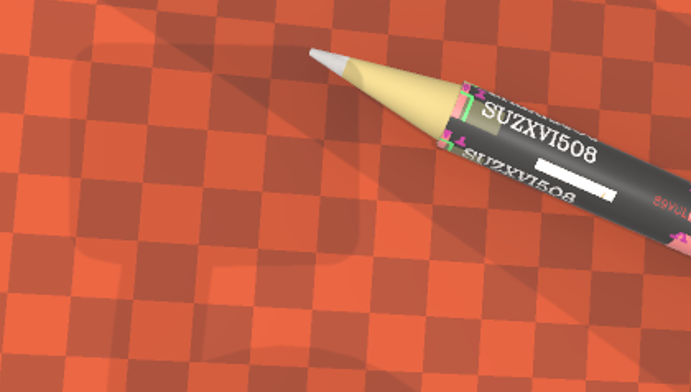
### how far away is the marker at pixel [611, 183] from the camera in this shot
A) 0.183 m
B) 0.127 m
A

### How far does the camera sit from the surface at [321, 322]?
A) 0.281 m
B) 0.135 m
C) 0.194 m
C

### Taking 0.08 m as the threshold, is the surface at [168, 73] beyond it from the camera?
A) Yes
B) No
A

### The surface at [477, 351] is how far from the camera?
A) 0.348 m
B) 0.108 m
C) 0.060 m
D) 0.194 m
D

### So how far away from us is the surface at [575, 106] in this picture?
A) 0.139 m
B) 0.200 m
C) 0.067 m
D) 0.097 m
B

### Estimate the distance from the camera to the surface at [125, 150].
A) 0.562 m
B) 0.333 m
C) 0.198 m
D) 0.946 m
C

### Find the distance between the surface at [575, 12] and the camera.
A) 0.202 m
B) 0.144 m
A

